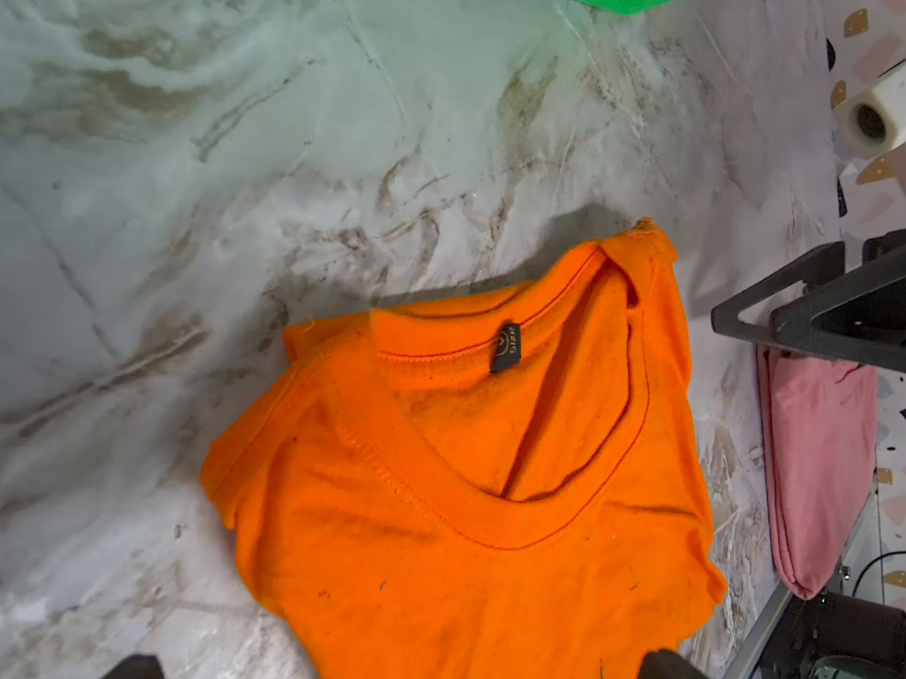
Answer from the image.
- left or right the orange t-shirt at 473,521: right
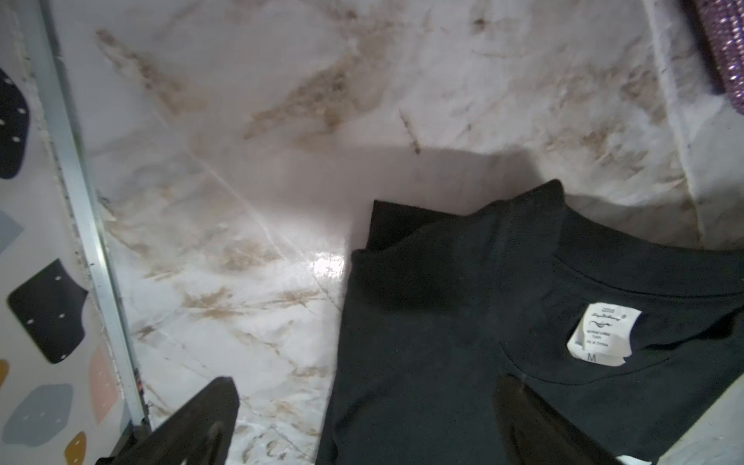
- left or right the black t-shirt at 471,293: right
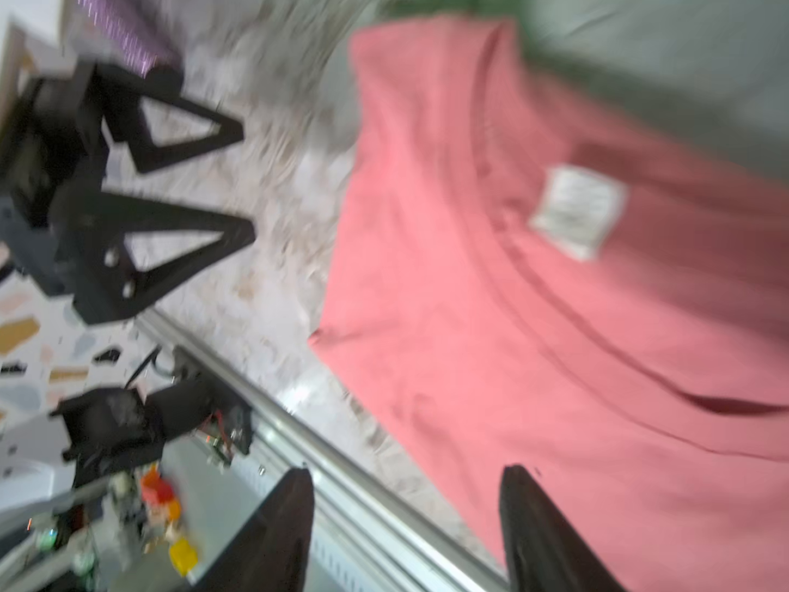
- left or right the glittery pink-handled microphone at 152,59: left
